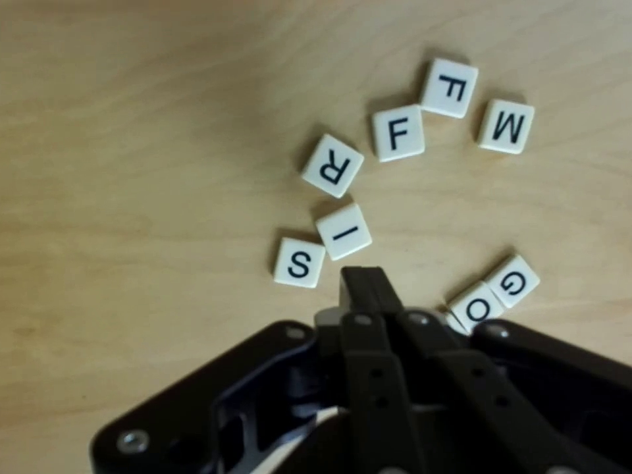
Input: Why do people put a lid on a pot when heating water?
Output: A lid keeps heat in, so the water warms up faster.
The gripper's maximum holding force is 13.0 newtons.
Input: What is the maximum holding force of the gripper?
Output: The gripper's maximum holding force is 13.0 newtons.
Input: does the letter tiles near [399, 132] sit further than 0.3 m away from the lens
Answer yes or no.
Output: no
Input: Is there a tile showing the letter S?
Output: Yes, one of the tiles shows the letter S.
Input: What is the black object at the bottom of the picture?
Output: A robot gripper
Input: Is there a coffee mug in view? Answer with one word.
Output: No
